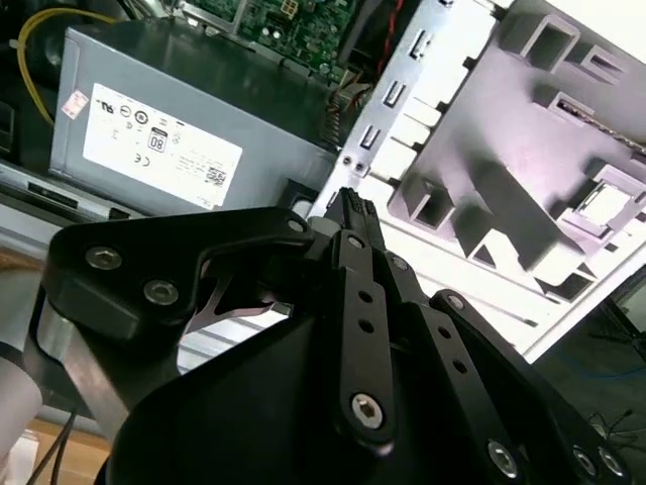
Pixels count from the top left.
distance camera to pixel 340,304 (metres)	0.086
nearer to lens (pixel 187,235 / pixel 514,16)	pixel 187,235
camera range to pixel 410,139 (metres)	0.362
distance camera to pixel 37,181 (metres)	0.213
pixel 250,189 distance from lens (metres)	0.220
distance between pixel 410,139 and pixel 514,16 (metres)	0.120
